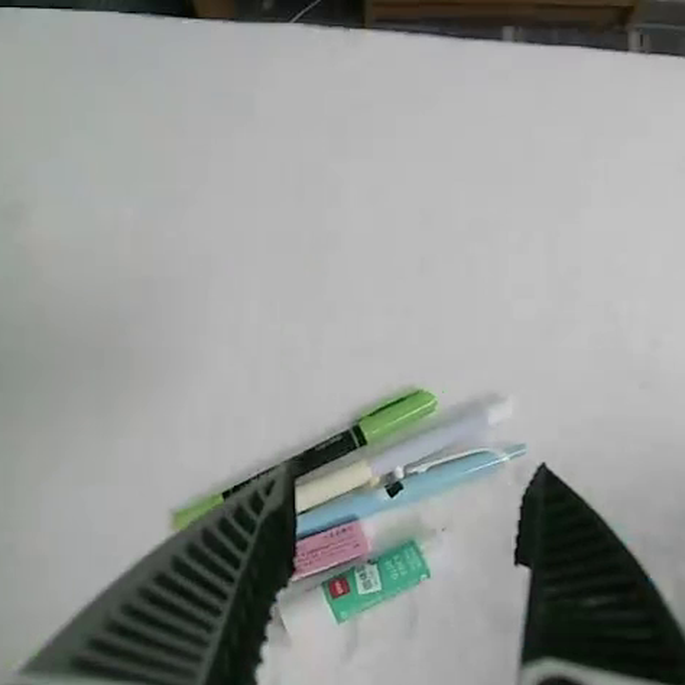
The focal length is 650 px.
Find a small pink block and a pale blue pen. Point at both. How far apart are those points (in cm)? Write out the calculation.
Small pink block: at (330, 551), depth: about 30.0 cm
Pale blue pen: at (442, 474), depth: about 31.9 cm
Difference in the image plane: about 6.4 cm
Depth difference = 31.9 - 30.0 = 1.9 cm
Distance = sqrt(difference in the image plane^2 + depth difference^2) = sqrt(6.4^2 + 1.9^2) = 6.7 cm
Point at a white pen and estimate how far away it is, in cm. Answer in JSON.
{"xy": [458, 428], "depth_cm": 32.5}
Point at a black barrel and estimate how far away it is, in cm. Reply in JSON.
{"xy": [324, 451], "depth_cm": 31.8}
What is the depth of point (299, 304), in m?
0.358
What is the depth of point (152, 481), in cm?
32.3
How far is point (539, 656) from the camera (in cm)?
8.2
